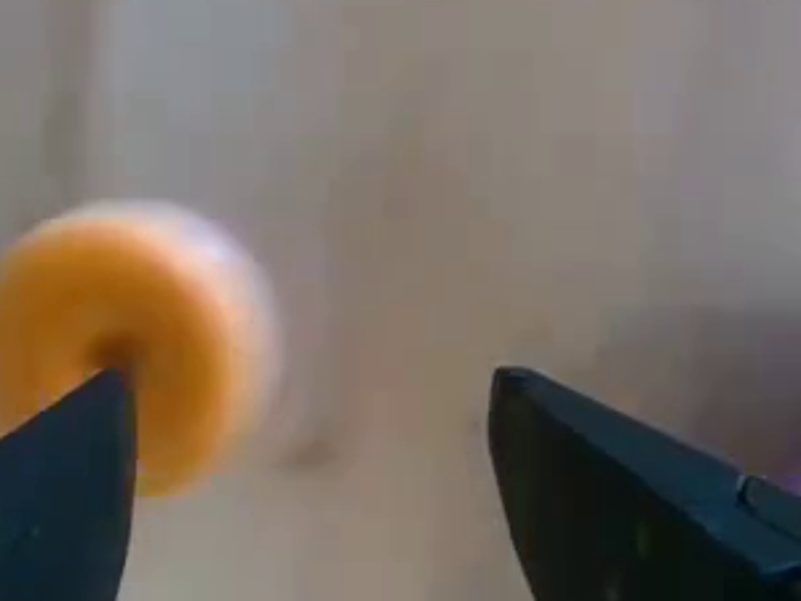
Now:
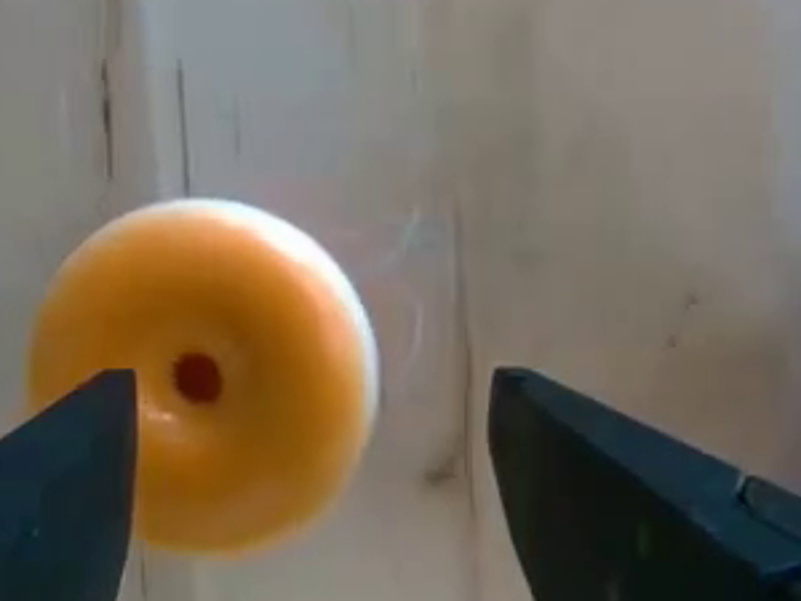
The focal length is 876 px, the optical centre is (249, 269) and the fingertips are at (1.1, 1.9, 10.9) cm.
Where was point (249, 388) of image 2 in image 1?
[167, 373]
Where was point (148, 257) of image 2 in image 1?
[91, 251]
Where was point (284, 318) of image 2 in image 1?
[205, 310]
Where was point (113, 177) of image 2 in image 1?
[60, 174]
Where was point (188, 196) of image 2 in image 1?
[128, 195]
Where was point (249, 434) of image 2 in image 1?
[159, 415]
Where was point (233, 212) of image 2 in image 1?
[167, 212]
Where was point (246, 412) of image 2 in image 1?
[161, 394]
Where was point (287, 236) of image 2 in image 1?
[211, 236]
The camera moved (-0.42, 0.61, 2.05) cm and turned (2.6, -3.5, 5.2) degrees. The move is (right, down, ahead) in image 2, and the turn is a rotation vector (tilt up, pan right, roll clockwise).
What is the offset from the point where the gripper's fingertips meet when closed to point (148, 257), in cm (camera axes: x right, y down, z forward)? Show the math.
Same point in image 1: (91, 251)
Lens distortion: small
Without the rotation = (91, 251) rotated by (-2.6, 3.5, -5.2) degrees = (146, 303)
Parallax in y = 303 - 257 = 46 px
Pixels from centre = 303 - 269 = 34 px
Depth = (focal length × move down - pixels from centre × move ahead) / parallax = (876 × 0.61 - 34 × 2.05) / 46 = (534.36 - 69.7) / 46 = 464.66 / 46 = 10.1 cm
Right of the camera = (x - centre x) × depth / focal length = (148 - 249) × 10.1 / 876 = -1.2 cm
Down from the camera = (y - centre y) × depth / focal length = (257 - 269) × 10.1 / 876 = -0.1 cm
From the fingertips = (right, down, depth) - fingertips = (-1.2, -0.1, 10.1) - (1.1, 1.9, 10.9) = (-2.3, -2.0, -0.8) cm
Between the fingers? no
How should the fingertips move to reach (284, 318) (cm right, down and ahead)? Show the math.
Same point in image 1: (205, 310)
Lens distortion: small
Without the rotation = (205, 310) rotated by (-2.6, 3.5, -5.2) degrees = (264, 351)
Parallax in y = 351 - 318 = 33 px
Pixels from centre = 351 - 269 = 82 px
Depth = (focal length × move down - pixels from centre × move ahead) / parallax = (876 × 0.61 - 82 × 2.05) / 33 = (534.36 - 168.1) / 33 = 366.26 / 33 = 11.1 cm
Right of the camera = (x - centre x) × depth / focal length = (284 - 249) × 11.1 / 876 = 0.4 cm
Down from the camera = (y - centre y) × depth / focal length = (318 - 269) × 11.1 / 876 = 0.6 cm
From the fingertips = (right, down, depth) - fingertips = (0.4, 0.6, 11.1) - (1.1, 1.9, 10.9) = (-0.7, -1.3, 0.2) cm
Between the fingers? maybe
